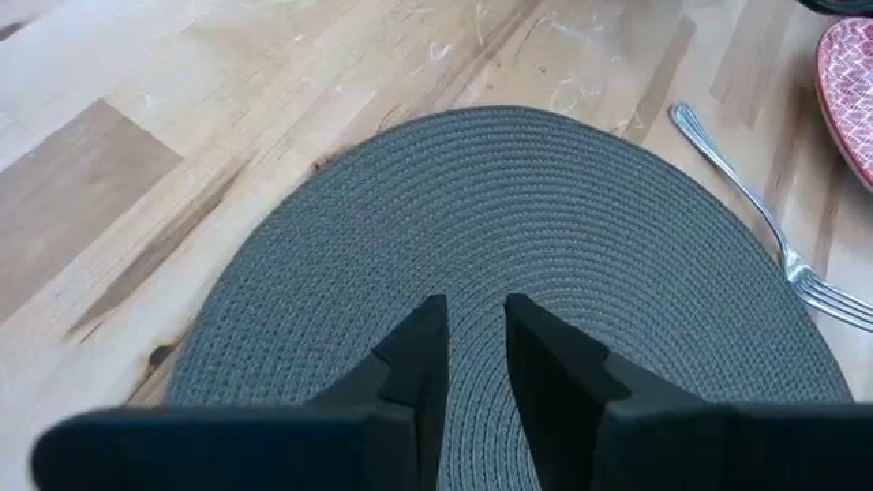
[request] Suppose the image is mirrored across its vertical midline. Is the silver fork @ (820, 293) then left or right of centre?
[reply] Left.
[request] If the right half of the photo were blacked out, could you still see the silver fork @ (820, 293)?
[reply] No.
